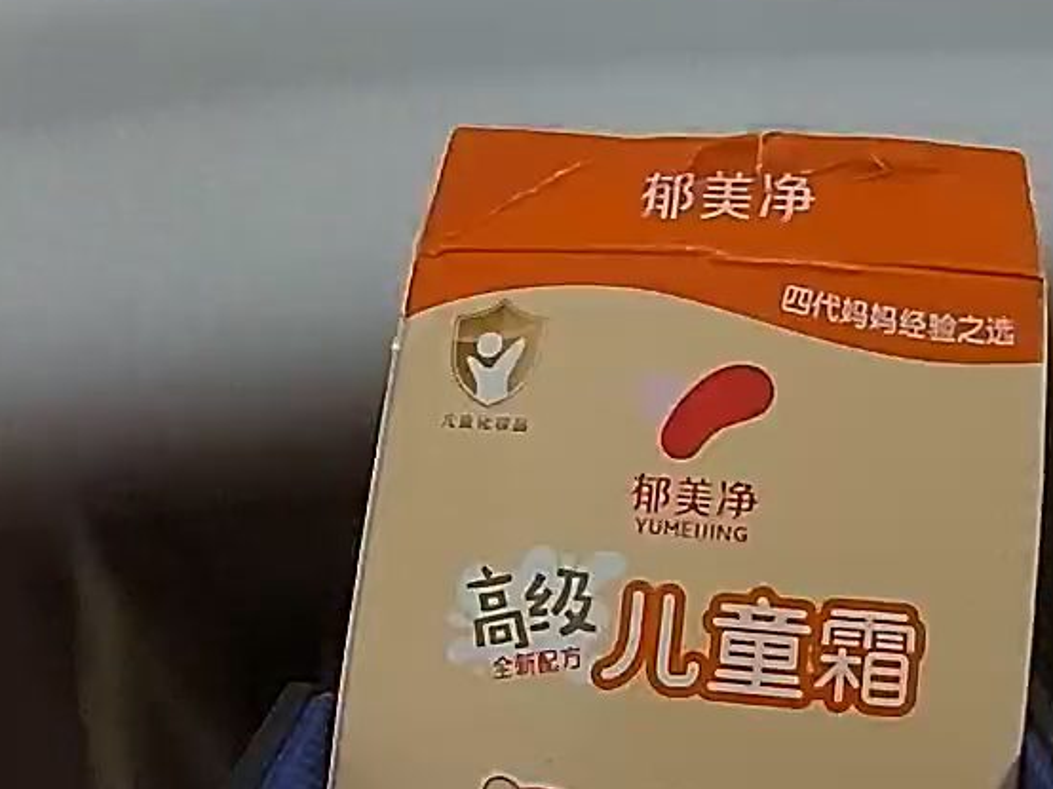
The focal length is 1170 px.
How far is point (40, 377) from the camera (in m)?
0.169
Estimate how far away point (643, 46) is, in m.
0.220
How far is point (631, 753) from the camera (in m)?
0.103
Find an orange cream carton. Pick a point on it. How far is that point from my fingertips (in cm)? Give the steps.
Where the fingertips would meet: pixel (663, 724), depth ≈ 13.1 cm
Orange cream carton: pixel (681, 694), depth ≈ 10.4 cm
Ahead = object depth - fingertip depth = 10.4 - 13.1 = -2.7 cm
Right of the fingertips ≈ 0.2 cm
Down from the fingertips ≈ -1.0 cm
Total distance = sqrt(ahead^2 + right^2 + down^2) = sqrt((-2.7)^2 + 0.2^2 + (-1.0)^2) = 2.9 cm
